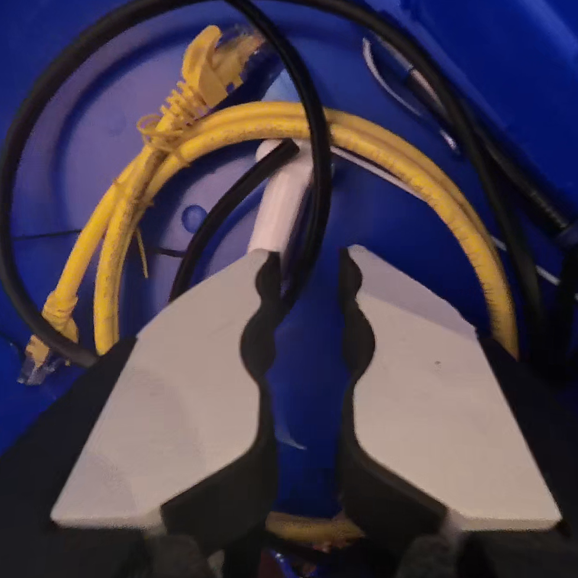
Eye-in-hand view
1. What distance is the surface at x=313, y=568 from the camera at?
about 15.1cm
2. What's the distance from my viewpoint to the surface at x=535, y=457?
about 6.9cm
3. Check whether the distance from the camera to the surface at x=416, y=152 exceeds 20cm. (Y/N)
N
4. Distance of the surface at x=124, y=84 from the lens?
about 16.2cm
